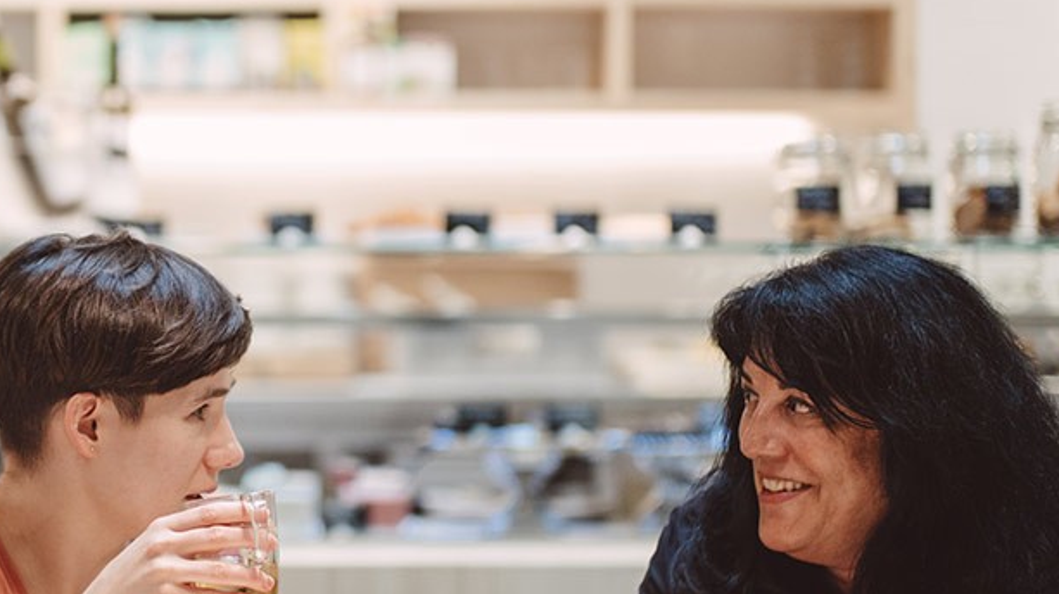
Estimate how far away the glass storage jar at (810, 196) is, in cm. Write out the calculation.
Endpoints: (808, 140), (815, 243)
Actual size ≈ 17.4 cm
Size in pixels = √((815 - 808)² + (243 - 140)²) = 103 px
Focal length ≈ 1760 px
Distance = focal length × actual size / size in pixels = 1760 × 17.4 / 103 = 297.3 cm
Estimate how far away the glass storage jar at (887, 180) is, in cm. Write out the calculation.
Endpoints: (892, 132), (892, 241)
Actual size ≈ 18.1 cm
Size in pixels = 241 - 132 = 109 px
Distance = focal length × actual size / size in pixels = 1760 × 18.1 / 109 = 292.3 cm
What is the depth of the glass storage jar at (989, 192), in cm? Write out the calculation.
Endpoints: (985, 131), (986, 238)
Actual size ≈ 17.7 cm
Size in pixels = √((986 - 985)² + (238 - 131)²) = 107 px
Distance = focal length × actual size / size in pixels = 1760 × 17.7 / 107 = 291.1 cm
